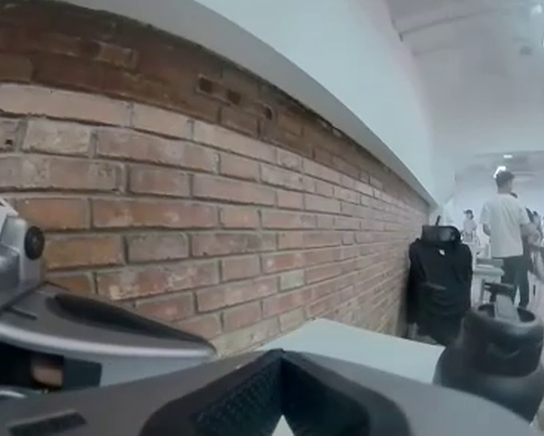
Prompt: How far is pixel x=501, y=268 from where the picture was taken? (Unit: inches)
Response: Approx. 49.9 inches

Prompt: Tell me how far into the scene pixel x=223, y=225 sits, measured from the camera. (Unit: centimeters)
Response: Approx. 47.8 centimeters

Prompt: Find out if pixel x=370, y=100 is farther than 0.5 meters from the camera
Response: Yes

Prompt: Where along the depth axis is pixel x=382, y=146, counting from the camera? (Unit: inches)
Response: Approx. 35.1 inches

